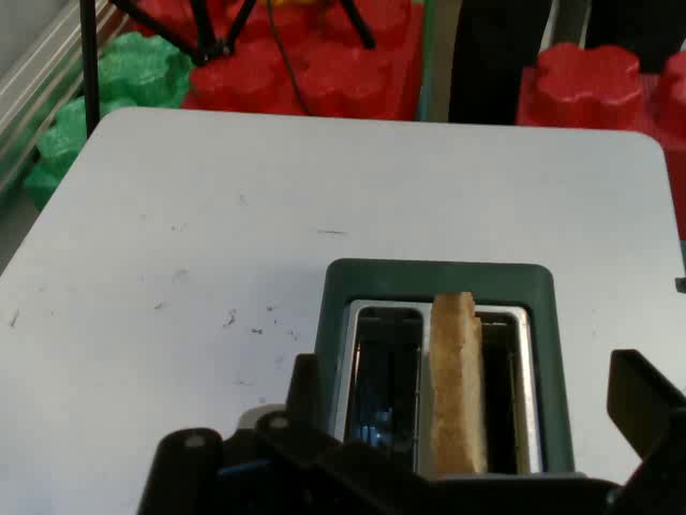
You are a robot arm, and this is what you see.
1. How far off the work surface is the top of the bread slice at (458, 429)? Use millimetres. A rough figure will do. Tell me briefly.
Its top is 213 millimetres up.
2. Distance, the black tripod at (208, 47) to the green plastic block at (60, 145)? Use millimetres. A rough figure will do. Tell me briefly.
It's about 236 millimetres.
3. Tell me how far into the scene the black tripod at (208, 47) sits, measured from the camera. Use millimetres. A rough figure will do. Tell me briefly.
Somewhere near 889 millimetres.
